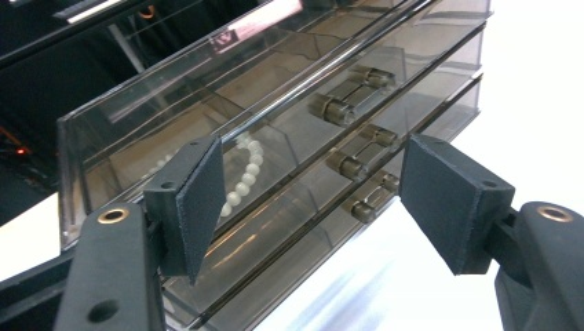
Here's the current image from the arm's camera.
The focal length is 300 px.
Tell me the distance from the viewpoint to the spot at column 361, row 137.
0.149 m.
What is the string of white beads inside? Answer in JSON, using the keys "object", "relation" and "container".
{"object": "string of white beads", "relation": "in", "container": "see-through box with drawers"}
What is the distance between the camera and the bar handle at column 349, row 99?
0.126 m.
The spot at column 8, row 168 — depth?
1.186 m.
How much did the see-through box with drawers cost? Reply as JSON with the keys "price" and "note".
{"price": null, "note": "The photo can't show what the box cost, so I can't tell."}
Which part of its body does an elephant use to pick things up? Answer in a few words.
Its trunk
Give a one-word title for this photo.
Drawers
